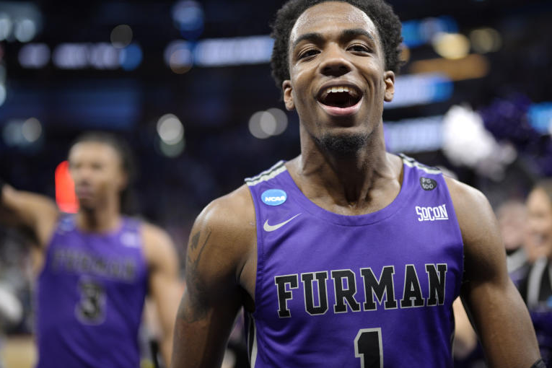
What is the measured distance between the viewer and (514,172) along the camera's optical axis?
171 inches

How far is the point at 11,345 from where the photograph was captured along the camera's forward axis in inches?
694

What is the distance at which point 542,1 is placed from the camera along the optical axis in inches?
682

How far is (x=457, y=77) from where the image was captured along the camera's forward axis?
20.5 metres

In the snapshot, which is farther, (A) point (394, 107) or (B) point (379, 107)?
(A) point (394, 107)

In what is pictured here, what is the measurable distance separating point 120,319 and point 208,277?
7.26 ft

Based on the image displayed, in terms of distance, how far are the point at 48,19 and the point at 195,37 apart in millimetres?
5198

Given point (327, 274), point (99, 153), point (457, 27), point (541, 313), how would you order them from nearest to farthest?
point (327, 274)
point (541, 313)
point (99, 153)
point (457, 27)

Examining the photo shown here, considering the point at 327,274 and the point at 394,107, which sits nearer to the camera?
the point at 327,274

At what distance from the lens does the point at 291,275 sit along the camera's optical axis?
1.85m

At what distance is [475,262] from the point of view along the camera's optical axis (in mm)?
1908

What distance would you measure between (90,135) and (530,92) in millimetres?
13692

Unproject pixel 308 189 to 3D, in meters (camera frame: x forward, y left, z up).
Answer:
(2.03, -0.09, -0.02)

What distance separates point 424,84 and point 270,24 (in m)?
19.0

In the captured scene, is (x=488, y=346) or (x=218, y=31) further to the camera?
(x=218, y=31)

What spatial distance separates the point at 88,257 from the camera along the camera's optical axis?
4.00 m

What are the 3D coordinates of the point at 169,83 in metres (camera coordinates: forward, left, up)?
(26.23, 3.91, 3.69)

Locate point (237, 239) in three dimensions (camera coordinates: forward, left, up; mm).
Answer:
(1888, 102, -147)

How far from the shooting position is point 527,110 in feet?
14.1

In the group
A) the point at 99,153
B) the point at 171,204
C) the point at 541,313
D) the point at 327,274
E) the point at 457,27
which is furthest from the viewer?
the point at 171,204

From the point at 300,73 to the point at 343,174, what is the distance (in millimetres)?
306

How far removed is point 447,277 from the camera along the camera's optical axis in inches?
74.0

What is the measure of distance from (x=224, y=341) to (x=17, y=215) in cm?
231
